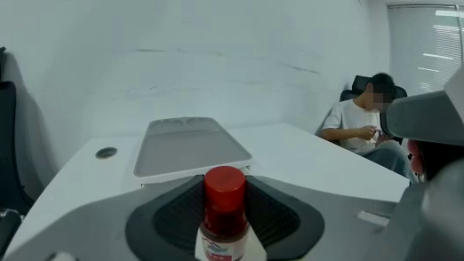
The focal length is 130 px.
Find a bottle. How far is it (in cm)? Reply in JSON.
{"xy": [225, 218], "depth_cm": 8.6}
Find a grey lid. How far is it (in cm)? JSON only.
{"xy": [190, 146], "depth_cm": 26.0}
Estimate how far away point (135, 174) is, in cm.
16.2
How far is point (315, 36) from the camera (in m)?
0.694
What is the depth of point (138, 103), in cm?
43.6
